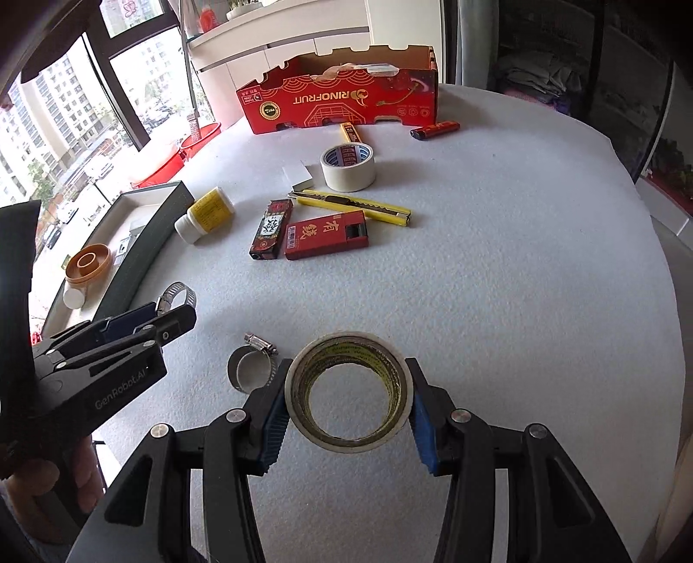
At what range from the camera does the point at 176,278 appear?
0.753 feet

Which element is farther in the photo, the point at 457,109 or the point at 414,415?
the point at 457,109

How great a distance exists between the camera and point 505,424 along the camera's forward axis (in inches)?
5.18

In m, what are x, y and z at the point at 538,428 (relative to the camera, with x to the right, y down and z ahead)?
(0.060, 0.042, 0.061)

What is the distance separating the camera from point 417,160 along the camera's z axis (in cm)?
26.2

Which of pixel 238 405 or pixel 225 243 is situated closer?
pixel 238 405

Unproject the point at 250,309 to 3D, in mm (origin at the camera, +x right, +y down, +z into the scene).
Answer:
(-77, 11, 198)

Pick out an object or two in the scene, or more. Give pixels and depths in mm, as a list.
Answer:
- yellow-lined tape roll (349, 347): 105 mm

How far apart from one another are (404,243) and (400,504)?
0.186 m

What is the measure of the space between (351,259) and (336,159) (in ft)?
0.413

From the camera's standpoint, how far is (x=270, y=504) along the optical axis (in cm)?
12.6

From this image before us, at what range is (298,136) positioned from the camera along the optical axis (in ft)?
1.089

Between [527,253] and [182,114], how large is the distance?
1.987 metres

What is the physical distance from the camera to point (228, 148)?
1.170 feet

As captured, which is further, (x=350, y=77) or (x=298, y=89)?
(x=298, y=89)

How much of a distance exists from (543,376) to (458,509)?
0.146 m

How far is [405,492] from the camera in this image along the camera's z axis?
123mm

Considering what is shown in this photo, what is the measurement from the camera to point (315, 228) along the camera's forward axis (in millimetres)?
214
